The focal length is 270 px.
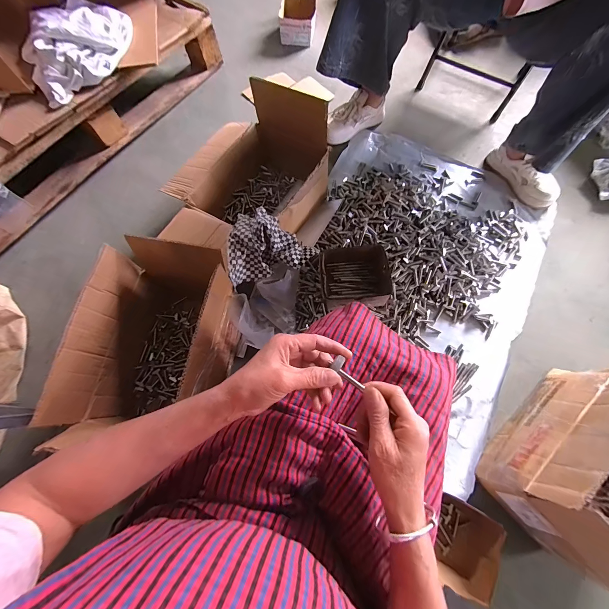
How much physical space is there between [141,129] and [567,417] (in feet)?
4.99

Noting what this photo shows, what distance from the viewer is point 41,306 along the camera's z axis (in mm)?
789

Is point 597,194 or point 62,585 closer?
point 62,585

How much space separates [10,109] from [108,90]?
274 millimetres

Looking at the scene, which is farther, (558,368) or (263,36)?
(263,36)

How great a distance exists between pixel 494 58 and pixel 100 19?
4.805 ft

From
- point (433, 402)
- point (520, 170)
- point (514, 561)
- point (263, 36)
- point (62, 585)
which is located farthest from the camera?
point (263, 36)

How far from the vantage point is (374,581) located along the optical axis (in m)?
0.30

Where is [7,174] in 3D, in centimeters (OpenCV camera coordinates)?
(-84.6, -36.9, 76.9)

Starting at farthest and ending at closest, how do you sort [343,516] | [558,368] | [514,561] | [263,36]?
[263,36], [558,368], [514,561], [343,516]

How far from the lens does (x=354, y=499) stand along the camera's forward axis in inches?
12.28

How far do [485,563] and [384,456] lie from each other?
56.7 centimetres

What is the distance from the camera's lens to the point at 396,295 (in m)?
0.72

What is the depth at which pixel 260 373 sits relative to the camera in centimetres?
26.6

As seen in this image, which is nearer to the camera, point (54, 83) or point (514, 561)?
point (514, 561)

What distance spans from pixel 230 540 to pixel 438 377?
298 mm

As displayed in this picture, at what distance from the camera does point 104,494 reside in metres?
0.27

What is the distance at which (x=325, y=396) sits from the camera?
29.2 cm

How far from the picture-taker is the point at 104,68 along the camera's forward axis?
81.7 centimetres

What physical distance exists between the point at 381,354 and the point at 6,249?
1189 millimetres

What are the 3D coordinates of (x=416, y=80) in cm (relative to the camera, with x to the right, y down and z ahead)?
(45.4, -90.8, 109.6)

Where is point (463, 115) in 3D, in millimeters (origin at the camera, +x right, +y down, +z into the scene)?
(606, -723, 1033)

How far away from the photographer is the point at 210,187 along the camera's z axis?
0.77 meters
